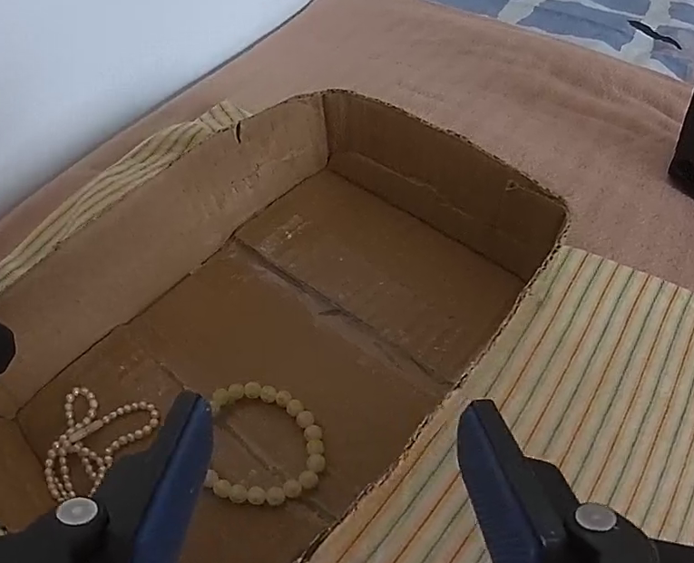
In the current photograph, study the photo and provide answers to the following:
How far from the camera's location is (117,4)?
36.8 cm

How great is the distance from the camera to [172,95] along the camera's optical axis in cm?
45.9

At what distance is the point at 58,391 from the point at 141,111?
28.0 centimetres

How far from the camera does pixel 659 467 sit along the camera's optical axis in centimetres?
21.8

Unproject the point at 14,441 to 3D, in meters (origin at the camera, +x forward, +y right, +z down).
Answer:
(0.225, -0.157, 0.079)

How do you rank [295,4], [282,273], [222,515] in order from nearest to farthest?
[222,515] → [282,273] → [295,4]

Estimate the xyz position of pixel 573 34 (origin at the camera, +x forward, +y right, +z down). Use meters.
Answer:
(0.520, 0.245, -0.261)

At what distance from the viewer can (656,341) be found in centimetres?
26.3

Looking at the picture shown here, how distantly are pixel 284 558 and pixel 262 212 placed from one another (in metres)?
0.19

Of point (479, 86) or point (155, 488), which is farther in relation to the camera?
point (479, 86)

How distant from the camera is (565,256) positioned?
0.993ft

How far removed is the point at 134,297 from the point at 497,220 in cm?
19.3

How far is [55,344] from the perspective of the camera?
0.25m

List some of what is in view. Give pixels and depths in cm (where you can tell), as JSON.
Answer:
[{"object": "shallow cardboard box", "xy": [251, 162], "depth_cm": 30.6}, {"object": "white pearl necklace", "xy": [93, 434]}, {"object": "cream bead bracelet", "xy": [288, 444]}]

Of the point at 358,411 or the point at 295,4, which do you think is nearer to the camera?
the point at 358,411

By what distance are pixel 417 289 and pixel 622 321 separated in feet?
0.37

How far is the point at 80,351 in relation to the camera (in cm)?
26.4

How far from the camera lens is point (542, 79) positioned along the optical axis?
43.8 cm
